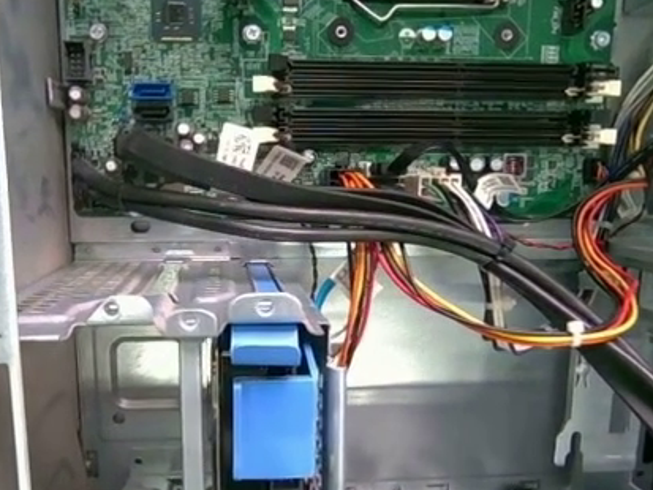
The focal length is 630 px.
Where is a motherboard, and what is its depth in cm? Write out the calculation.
Position in the image: (343, 38)
Endpoints: (64, 65), (609, 65)
Span in the image = 609 - 64 = 545 px
Physical span ≈ 24.0 cm
Distance = focal length × physical span / span in the image = 630 × 24.0 / 545 = 27.7 cm
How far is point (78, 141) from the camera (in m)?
0.275
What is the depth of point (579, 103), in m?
0.283
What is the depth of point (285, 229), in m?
0.218
